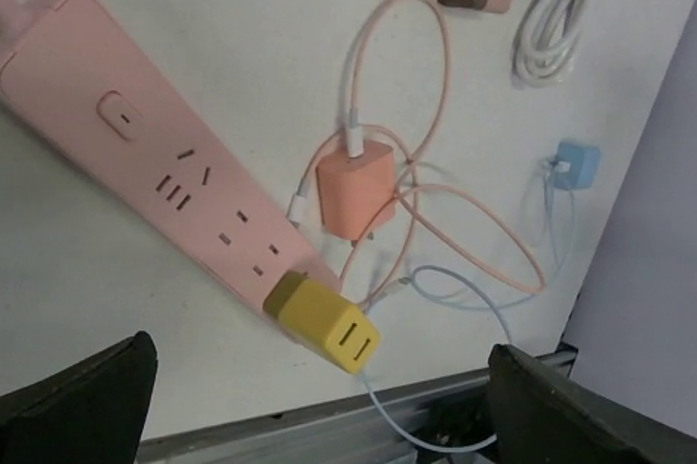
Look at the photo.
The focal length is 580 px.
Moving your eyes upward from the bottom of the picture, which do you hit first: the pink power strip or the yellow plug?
the yellow plug
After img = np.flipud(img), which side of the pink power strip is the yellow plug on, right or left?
right
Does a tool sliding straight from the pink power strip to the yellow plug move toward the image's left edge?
no
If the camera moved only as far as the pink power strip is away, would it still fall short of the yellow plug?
yes
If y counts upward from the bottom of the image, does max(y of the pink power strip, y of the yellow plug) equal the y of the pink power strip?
yes
